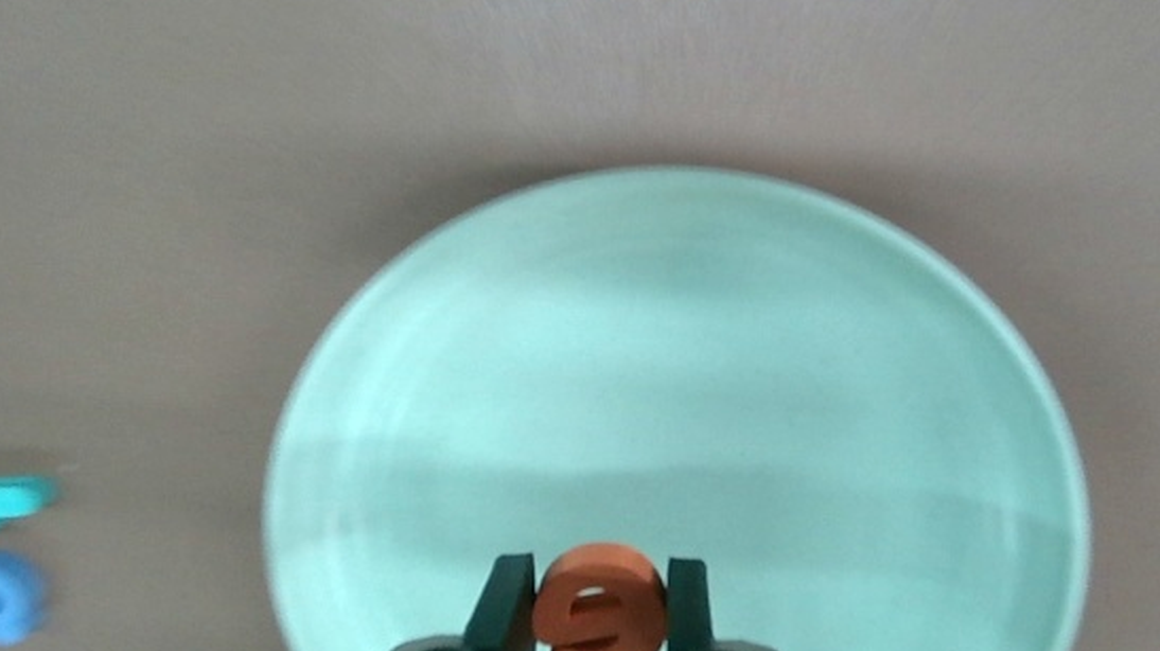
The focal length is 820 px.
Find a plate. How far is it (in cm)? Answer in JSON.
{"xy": [711, 365], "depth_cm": 20.5}
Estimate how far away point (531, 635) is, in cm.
15.7
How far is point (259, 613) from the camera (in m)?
0.23
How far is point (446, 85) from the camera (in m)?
0.19
